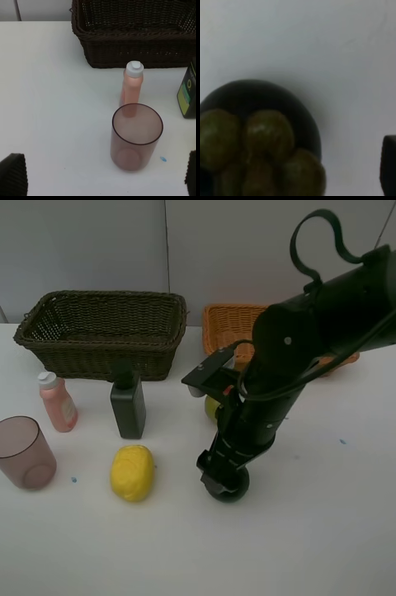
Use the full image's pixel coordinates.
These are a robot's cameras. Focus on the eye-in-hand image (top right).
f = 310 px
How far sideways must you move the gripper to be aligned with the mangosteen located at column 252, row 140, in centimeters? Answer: 0.9 cm left
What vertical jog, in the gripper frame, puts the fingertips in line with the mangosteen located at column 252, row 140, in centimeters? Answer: 0.6 cm up
